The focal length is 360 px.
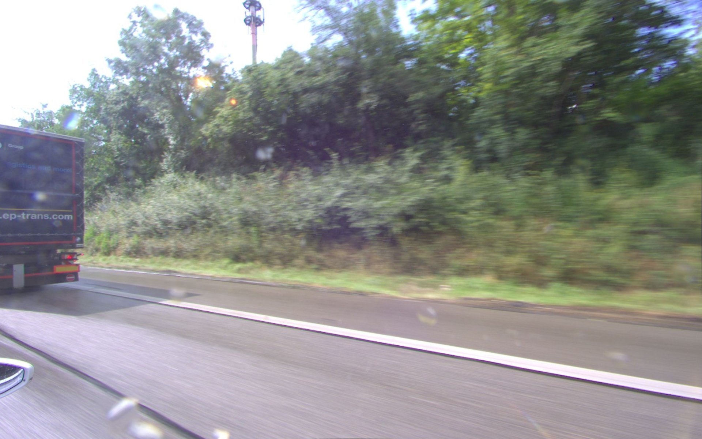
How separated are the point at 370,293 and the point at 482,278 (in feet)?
10.6

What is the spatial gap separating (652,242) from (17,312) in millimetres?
13898

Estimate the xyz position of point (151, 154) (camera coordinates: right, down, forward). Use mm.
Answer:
(-16750, -5798, 30134)

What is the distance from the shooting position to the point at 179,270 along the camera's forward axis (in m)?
14.4

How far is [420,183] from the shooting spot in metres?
12.1

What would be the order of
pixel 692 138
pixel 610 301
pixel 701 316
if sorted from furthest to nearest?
1. pixel 692 138
2. pixel 610 301
3. pixel 701 316

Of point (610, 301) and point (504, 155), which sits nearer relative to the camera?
point (610, 301)

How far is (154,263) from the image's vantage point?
18050mm

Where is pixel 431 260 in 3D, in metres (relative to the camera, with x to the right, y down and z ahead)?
(2.48, 1.02, 11.08)

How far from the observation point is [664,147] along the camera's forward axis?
11.3 meters

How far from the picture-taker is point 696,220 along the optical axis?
8.83 m

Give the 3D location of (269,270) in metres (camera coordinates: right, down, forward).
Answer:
(-3.22, 1.68, 14.12)

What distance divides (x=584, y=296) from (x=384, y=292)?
16.0 ft

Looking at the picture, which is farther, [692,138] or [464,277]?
[692,138]

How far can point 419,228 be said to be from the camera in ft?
40.1

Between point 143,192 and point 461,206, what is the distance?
72.3ft

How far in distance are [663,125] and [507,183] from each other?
483cm

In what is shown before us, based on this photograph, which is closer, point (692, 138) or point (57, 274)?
point (57, 274)

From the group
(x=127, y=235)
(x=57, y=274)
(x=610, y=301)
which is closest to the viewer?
(x=610, y=301)

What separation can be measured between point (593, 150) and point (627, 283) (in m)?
5.59

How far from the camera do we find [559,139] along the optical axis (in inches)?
514

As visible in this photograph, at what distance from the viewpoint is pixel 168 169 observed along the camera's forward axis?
27381 mm

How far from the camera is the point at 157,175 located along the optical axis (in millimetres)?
28793
